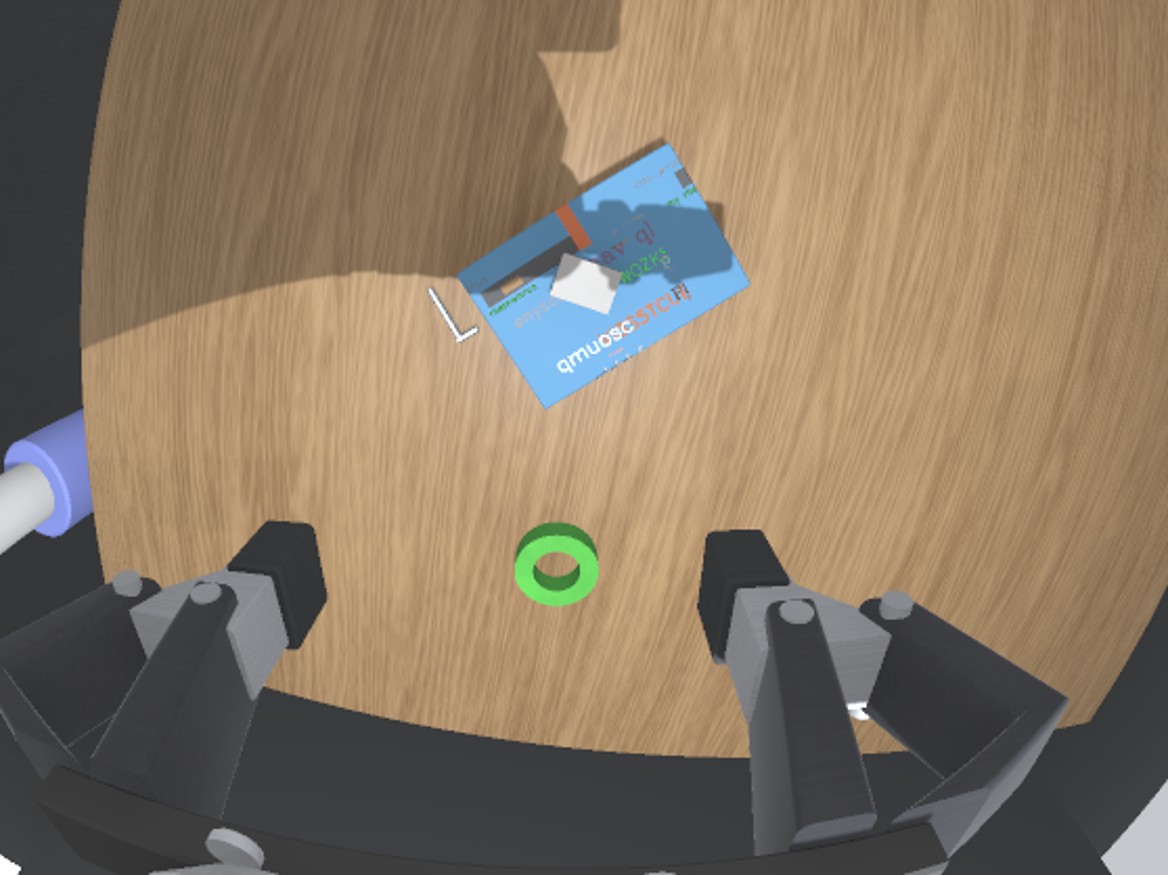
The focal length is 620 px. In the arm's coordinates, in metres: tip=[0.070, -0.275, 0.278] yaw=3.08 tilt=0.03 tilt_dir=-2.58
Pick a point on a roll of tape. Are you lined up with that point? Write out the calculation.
Roll of tape: pixel (555, 585)
Where the gripper would land: (540, 324)
Offset right in the image ≈ 0.008 m
Offset up in the image ≈ -0.186 m
Image right, in the arm's axes = (cos(yaw), sin(yaw)) = (cos(3.08), sin(3.08)) = (-0.998, 0.062)
Image up, in the arm's axes = (-sin(yaw), cos(yaw)) = (-0.062, -0.998)
Move = offset right × image right + offset up × image up = 0.008 × (-0.998, 0.062) + (-0.186) × (-0.062, -0.998) = (0.004, 0.186) m
New position = tip + move = (0.070, -0.275) + (0.004, 0.186) = (0.074, -0.089) m
Distance to move = √(0.004² + 0.186²) = 0.186 m
Lined up (within 0.02 m)? 0.186 ≥ 0.02, so no
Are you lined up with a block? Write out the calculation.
Block: pixel (585, 283)
Where the gripper would land: (540, 324)
Offset right in the image ≈ 0.024 m
Offset up in the image ≈ 0.023 m
Image right, in the arm's axes = (cos(yaw), sin(yaw)) = (cos(3.08), sin(3.08)) = (-0.998, 0.062)
Image up, in the arm's axes = (-sin(yaw), cos(yaw)) = (-0.062, -0.998)
Move = offset right × image right + offset up × image up = 0.024 × (-0.998, 0.062) + 0.023 × (-0.062, -0.998) = (-0.025, -0.021) m
New position = tip + move = (0.070, -0.275) + (-0.025, -0.021) = (0.045, -0.296) m
Distance to move = √((-0.025)² + (-0.021)²) = 0.033 m
Lined up (within 0.02 m)? 0.033 ≥ 0.02, so no
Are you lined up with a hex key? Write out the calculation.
Hex key: pixel (448, 319)
Where the gripper would land: (540, 324)
Offset right in the image ≈ -0.057 m
Offset up in the image ≈ -0.002 m
Image right, in the arm's axes = (cos(yaw), sin(yaw)) = (cos(3.08), sin(3.08)) = (-0.998, 0.062)
Image up, in the arm's axes = (-sin(yaw), cos(yaw)) = (-0.062, -0.998)
Move = offset right × image right + offset up × image up = -0.057 × (-0.998, 0.062) + (-0.002) × (-0.062, -0.998) = (0.057, -0.002) m
New position = tip + move = (0.070, -0.275) + (0.057, -0.002) = (0.127, -0.277) m
Distance to move = √(0.057² + (-0.002)²) = 0.057 m
Lined up (within 0.02 m)? 0.057 ≥ 0.02, so no
